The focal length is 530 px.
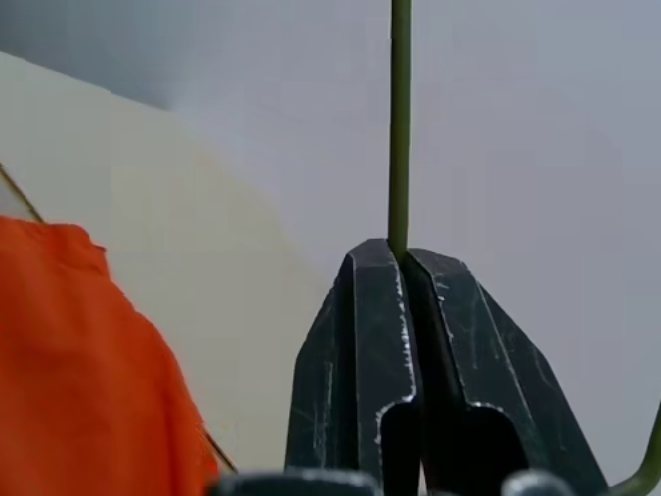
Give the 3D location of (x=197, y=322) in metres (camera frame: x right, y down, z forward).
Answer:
(-0.109, 0.060, 0.443)

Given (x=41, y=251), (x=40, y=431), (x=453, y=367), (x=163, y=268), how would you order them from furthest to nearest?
1. (x=163, y=268)
2. (x=41, y=251)
3. (x=40, y=431)
4. (x=453, y=367)

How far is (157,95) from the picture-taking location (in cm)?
84.7

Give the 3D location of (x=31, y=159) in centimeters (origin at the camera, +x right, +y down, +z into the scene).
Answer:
(-26.1, -7.8, 47.0)

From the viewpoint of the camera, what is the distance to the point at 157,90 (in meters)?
0.847

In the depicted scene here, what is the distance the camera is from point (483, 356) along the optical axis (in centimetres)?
6.4

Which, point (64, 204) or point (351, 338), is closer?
point (351, 338)

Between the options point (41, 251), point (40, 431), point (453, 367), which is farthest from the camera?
point (41, 251)

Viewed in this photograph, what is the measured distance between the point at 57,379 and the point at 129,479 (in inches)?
2.43

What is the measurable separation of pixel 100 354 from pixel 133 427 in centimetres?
4.5

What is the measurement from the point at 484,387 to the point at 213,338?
40.1cm

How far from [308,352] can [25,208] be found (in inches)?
16.39

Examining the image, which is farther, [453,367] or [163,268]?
[163,268]

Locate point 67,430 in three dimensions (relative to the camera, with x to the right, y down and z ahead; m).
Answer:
(-0.121, 0.084, 0.252)

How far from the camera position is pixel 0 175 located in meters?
0.425

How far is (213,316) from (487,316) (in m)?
0.418

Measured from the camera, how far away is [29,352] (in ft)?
0.888

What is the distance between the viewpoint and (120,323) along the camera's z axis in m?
0.329

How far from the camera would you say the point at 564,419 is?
5.9cm

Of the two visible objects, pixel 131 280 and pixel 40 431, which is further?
pixel 131 280

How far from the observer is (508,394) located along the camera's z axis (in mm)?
60

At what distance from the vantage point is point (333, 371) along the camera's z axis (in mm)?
65

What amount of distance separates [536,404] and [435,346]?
0.014m
